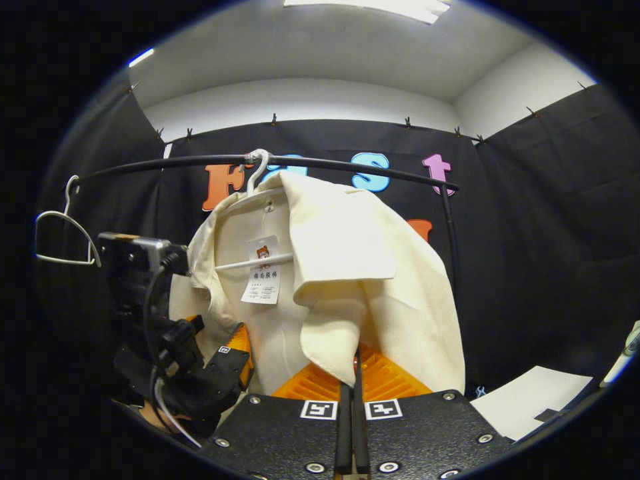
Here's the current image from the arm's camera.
Any idea how far pixel (466,333) is from pixel (463,131)?
1) 428.0 cm 2) 303.0 cm 3) 151.8 cm 4) 214.5 cm
4) 214.5 cm
quick q: pixel (481,337) under 60 cm from the cam?
1) No 2) Yes
1) No
Does pixel (466,333) appear deeper in the image than pixel (492,189)?
1) Yes 2) No
2) No
Which one is deeper in the image, pixel (437,107) or pixel (392,370)?
1) pixel (392,370) 2) pixel (437,107)
2) pixel (437,107)
